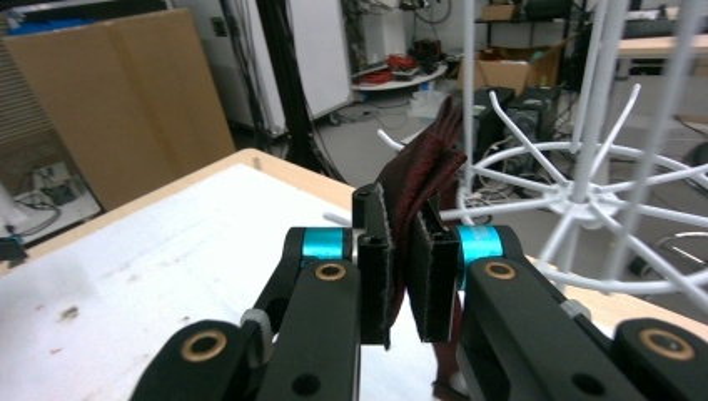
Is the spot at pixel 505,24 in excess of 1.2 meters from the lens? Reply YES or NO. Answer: YES
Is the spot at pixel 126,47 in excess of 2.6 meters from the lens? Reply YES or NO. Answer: NO
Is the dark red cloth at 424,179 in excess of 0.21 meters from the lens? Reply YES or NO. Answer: NO
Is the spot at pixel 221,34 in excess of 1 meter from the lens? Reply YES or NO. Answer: YES
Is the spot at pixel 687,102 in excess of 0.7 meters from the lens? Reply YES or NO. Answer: YES
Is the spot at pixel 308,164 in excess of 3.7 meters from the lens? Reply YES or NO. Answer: NO
